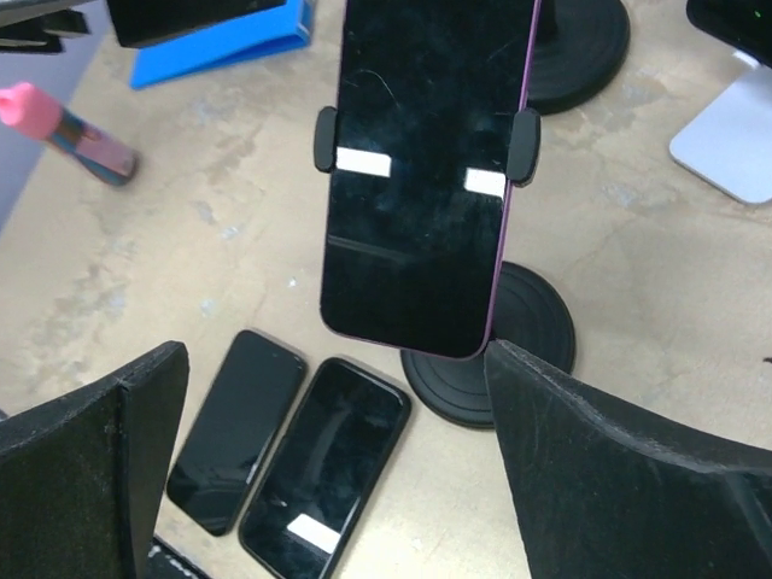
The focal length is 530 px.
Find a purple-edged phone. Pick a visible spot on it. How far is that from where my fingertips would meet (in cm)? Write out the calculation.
Where the fingertips would meet: pixel (335, 351), depth ≈ 15.0 cm
Purple-edged phone: pixel (436, 54), depth ≈ 18.7 cm
Forward = object depth - fingertip depth = 18.7 - 15.0 = 3.7 cm
Right of the fingertips ≈ 3.5 cm
Down from the fingertips ≈ -10.2 cm
Total distance = √(forward² + right² + down²) = √(3.7² + 3.5² + (-10.2)²) = 11.4 cm
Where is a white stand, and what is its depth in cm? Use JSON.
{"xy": [766, 127], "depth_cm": 31.0}
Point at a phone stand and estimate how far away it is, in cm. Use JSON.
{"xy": [582, 39], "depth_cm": 36.3}
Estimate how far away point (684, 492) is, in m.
0.063
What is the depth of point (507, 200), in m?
0.186
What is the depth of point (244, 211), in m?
0.466
